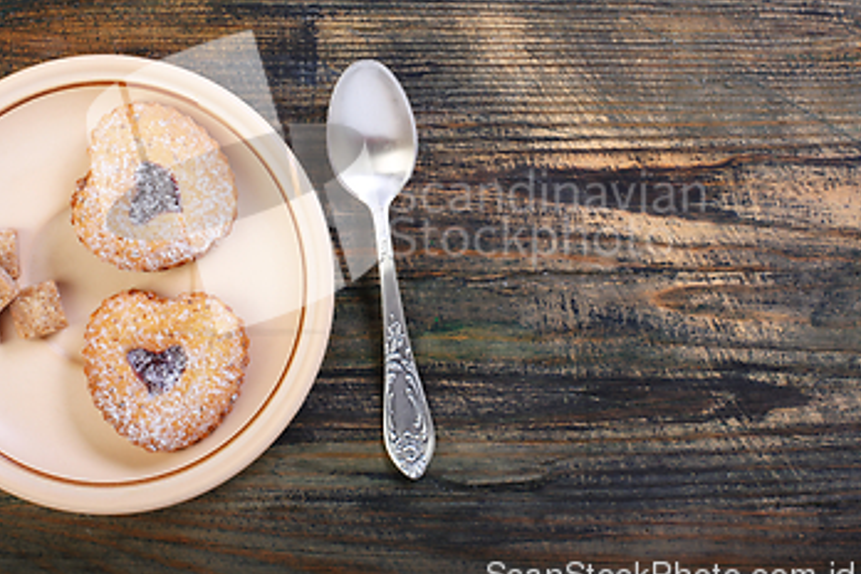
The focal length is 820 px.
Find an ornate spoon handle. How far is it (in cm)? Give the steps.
Location: (402, 374)
Opposite edges: (377, 214), (414, 478)
Size in the image = √((414 − 377)² + (478 − 214)²) = 267 px
Real size ≈ 9.2 cm
Depth = focal length × real size ÷ size in the image = 820 × 9.2 ÷ 267 = 28.3 cm
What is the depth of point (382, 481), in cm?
28.6
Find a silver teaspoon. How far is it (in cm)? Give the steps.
Location: (379, 181)
Opposite edges: (359, 63), (414, 478)
Size in the image = √((414 − 359)² + (478 − 63)²) = 419 px
Real size ≈ 14.5 cm
Depth = focal length × real size ÷ size in the image = 820 × 14.5 ÷ 419 = 28.4 cm
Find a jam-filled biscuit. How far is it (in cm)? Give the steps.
Location: (152, 189)
Opposite edges: (142, 270), (164, 105)
Size in the image = √((164 − 142)² + (270 − 105)²) = 166 px
Real size ≈ 5.4 cm
Depth = focal length × real size ÷ size in the image = 820 × 5.4 ÷ 166 = 26.7 cm
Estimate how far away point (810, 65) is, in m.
0.299
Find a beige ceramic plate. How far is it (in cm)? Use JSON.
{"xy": [45, 379], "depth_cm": 27.8}
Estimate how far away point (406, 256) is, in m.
0.288
